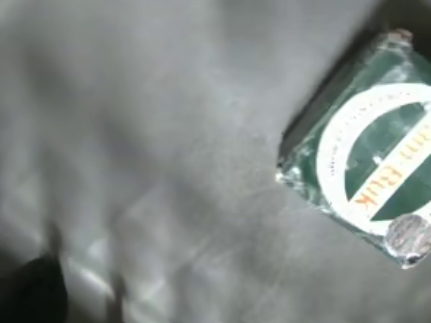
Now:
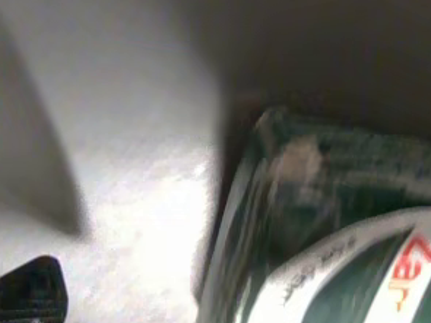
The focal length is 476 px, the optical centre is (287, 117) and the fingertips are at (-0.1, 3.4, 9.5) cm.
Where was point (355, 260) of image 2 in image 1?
[405, 106]
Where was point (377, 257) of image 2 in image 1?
[415, 112]
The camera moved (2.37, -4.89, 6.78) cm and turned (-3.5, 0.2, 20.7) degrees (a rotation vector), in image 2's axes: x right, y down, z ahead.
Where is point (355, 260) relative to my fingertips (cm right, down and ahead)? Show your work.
In image 1: (405, 106)
Lens distortion: small
Corrected for the turn = (405, 106) rotated by (3.5, -0.2, -20.7) degrees = (387, 36)
Disparity in y = 36 - 260 = -224 px
Pixels from centre = 36 - 117 = -81 px
Depth = (focal length * move down - pixels from centre * move ahead) / disparity = (476 * (-4.89) - (-81) * 6.78) / (-224) = (-2327.64 - (-549.18)) / (-224) = -1778.46 / (-224) = 7.9 cm
Right of the camera = (x - centre x) * depth / focal length = (355 - 287) * 7.9 / 476 = 1.1 cm
Down from the camera = (y - centre y) * depth / focal length = (260 - 117) * 7.9 / 476 = 2.4 cm
Offset = (right, down, depth) - fingertips = (1.1, 2.4, 7.9) - (-0.1, 3.4, 9.5) = (1.2, -1.0, -1.6) cm
Is that point where the fingertips would close? maybe
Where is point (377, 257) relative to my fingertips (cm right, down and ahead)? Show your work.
In image 1: (415, 112)
Lens distortion: small
Corrected for the turn = (415, 112) rotated by (3.5, -0.2, -20.7) degrees = (399, 39)
Disparity in y = 39 - 257 = -218 px
Pixels from centre = 39 - 117 = -78 px
Depth = (focal length * move down - pixels from centre * move ahead) / disparity = (476 * (-4.89) - (-78) * 6.78) / (-218) = (-2327.64 - (-528.84)) / (-218) = -1798.8 / (-218) = 8.3 cm
Right of the camera = (x - centre x) * depth / focal length = (377 - 287) * 8.3 / 476 = 1.6 cm
Down from the camera = (y - centre y) * depth / focal length = (257 - 117) * 8.3 / 476 = 2.4 cm
Offset = (right, down, depth) - fingertips = (1.6, 2.4, 8.3) - (-0.1, 3.4, 9.5) = (1.7, -1.0, -1.2) cm
Is that point where the fingertips would close? maybe
